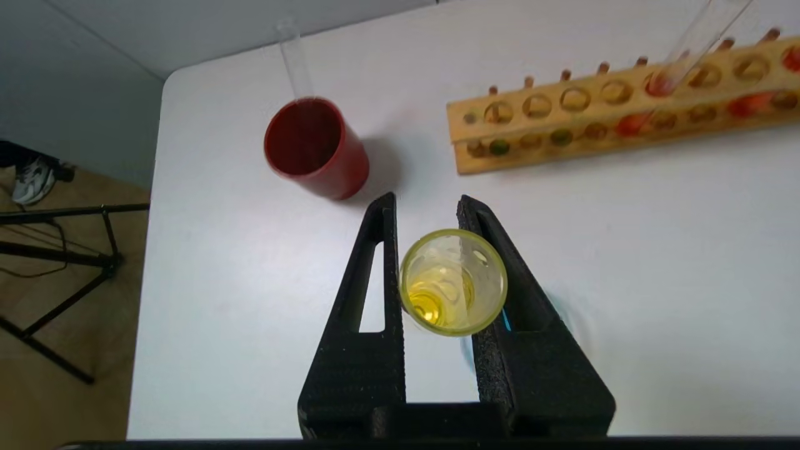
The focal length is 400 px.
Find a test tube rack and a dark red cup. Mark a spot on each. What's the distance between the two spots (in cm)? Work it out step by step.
Test tube rack: pixel (590, 116), depth: about 31.3 cm
Dark red cup: pixel (315, 154), depth: about 44.7 cm
Offset across the image: about 24.1 cm
Depth offset = 44.7 - 31.3 = 13.4 cm
Straight-line distance = sqrt(offset across the image^2 + depth offset^2) = sqrt(24.1^2 + 13.4^2) = 27.6 cm
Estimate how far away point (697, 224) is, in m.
0.353
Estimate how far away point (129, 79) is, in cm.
58.1
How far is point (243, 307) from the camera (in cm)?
44.8
